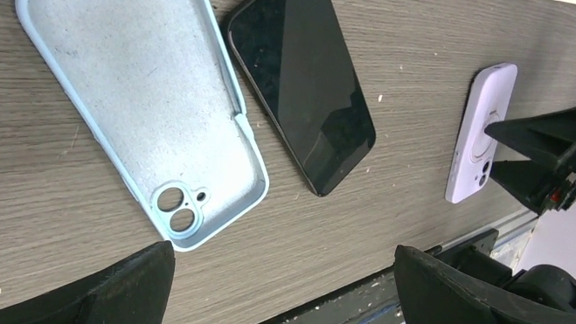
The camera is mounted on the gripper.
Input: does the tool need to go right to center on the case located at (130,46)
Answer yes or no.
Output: No.
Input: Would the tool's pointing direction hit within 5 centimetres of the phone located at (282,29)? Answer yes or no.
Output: Yes.
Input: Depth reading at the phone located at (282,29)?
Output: About 21.0 centimetres.
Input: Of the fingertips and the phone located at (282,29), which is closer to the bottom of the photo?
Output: The fingertips.
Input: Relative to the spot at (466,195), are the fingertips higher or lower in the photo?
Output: Lower.
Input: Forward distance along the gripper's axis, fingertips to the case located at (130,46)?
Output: About 8.2 centimetres.
